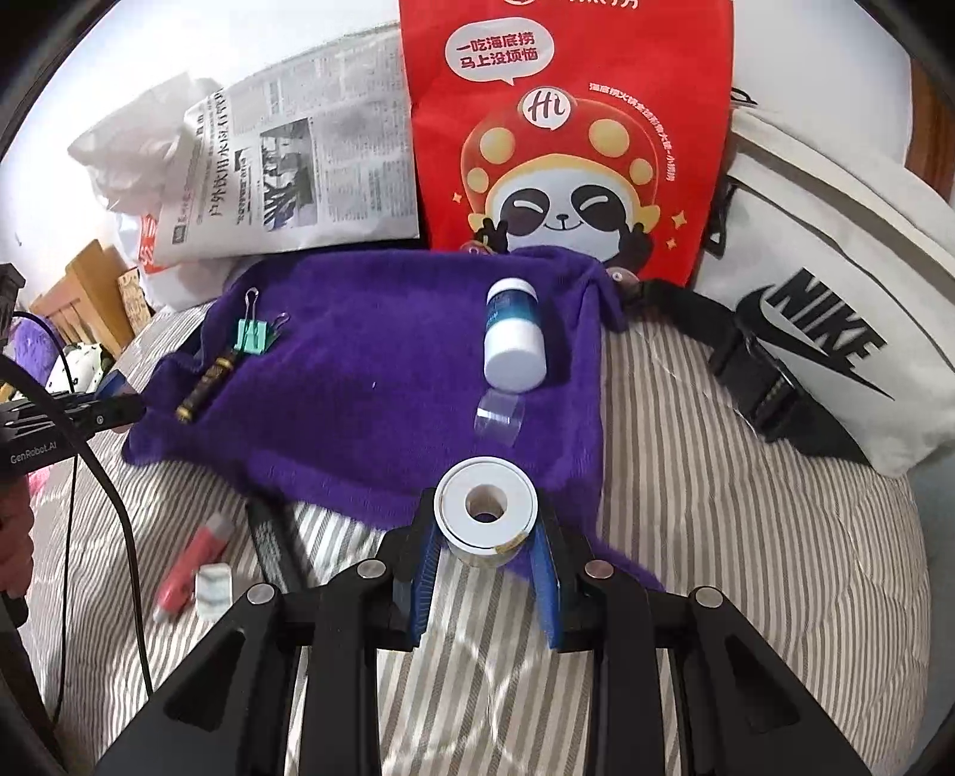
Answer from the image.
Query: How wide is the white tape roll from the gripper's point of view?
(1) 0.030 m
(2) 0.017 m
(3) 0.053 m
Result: (1) 0.030 m
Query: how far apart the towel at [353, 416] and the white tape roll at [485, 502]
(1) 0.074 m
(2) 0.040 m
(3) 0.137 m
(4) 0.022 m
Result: (3) 0.137 m
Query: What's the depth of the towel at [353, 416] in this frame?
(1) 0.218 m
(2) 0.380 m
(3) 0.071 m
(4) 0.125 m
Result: (1) 0.218 m
